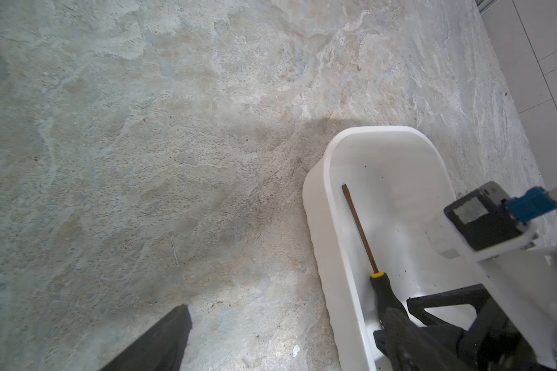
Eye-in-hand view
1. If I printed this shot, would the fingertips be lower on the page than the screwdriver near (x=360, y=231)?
Yes.
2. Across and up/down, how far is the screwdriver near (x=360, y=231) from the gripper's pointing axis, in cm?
You'd move 8 cm right and 7 cm down.
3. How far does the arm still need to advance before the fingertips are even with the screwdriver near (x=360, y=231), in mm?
It's 137 mm.
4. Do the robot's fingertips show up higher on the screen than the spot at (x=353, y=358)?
Yes.
